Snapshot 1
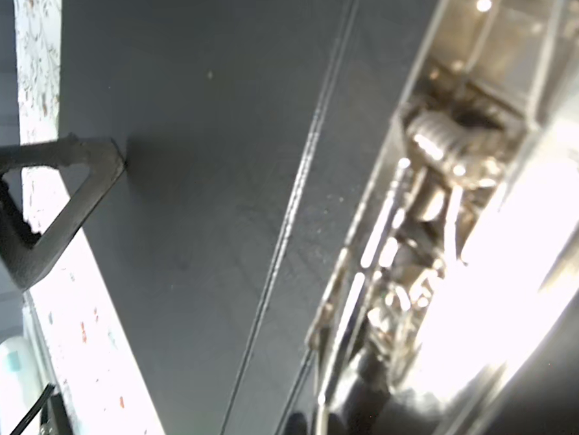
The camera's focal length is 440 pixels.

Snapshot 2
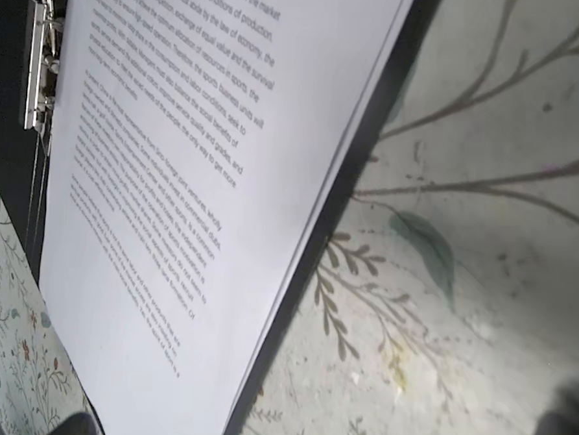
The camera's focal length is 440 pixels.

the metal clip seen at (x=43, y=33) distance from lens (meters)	0.277
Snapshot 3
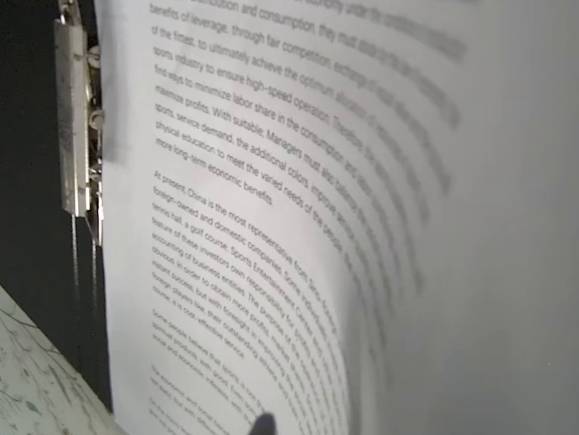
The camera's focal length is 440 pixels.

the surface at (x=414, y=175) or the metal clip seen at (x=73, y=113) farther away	metal clip seen at (x=73, y=113)
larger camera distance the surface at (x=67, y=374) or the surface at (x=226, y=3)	surface at (x=67, y=374)
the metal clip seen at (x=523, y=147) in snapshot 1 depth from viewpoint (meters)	0.056
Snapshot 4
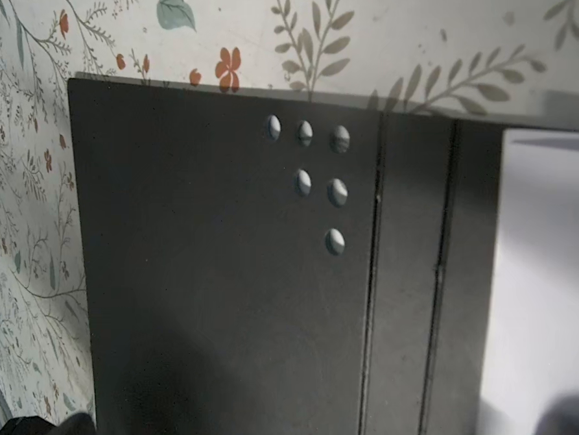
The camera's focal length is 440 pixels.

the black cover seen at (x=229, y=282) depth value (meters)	0.181
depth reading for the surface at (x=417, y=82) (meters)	0.109
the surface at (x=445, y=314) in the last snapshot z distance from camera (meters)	0.115
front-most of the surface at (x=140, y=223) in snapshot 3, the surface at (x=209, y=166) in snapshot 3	surface at (x=209, y=166) in snapshot 3
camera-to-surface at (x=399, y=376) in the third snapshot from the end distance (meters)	0.124
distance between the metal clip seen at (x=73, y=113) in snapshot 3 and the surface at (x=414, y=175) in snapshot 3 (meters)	0.127
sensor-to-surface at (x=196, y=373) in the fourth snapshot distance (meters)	0.215
